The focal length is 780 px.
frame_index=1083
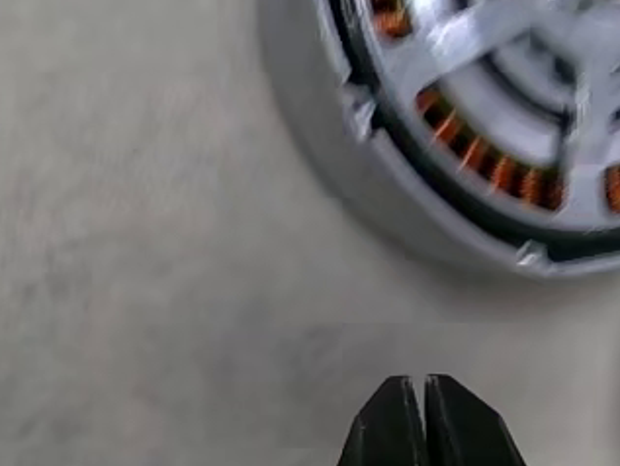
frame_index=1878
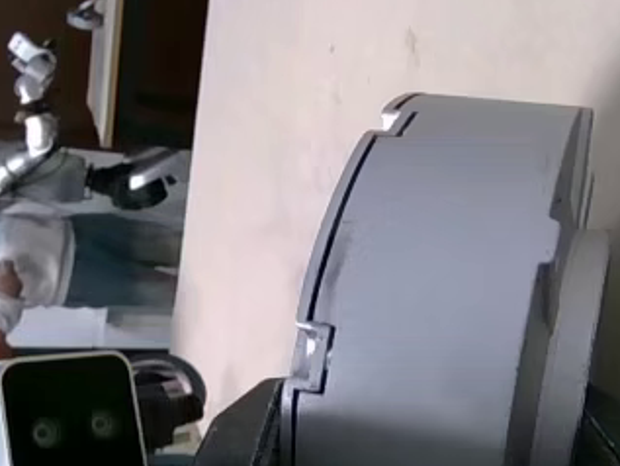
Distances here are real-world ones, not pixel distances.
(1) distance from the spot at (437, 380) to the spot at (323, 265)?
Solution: 1.8 centimetres or so.
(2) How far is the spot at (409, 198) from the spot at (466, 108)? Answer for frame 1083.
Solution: roughly 1.6 centimetres
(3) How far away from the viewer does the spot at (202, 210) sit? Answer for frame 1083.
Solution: 12.1 centimetres or so.
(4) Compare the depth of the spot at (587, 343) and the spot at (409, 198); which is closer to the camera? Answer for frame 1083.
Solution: Going with the spot at (409, 198).
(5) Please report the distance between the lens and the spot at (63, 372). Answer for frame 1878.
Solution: Estimated at 20.6 centimetres.
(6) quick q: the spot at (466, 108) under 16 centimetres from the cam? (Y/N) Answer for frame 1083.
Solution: Y
